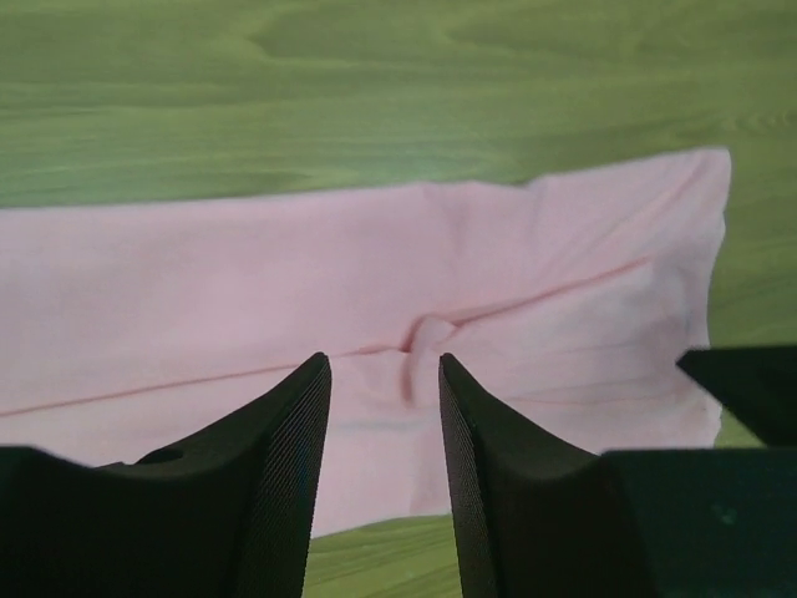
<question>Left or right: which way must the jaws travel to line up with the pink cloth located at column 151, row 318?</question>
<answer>left</answer>
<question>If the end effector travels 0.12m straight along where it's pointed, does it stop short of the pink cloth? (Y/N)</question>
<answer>N</answer>
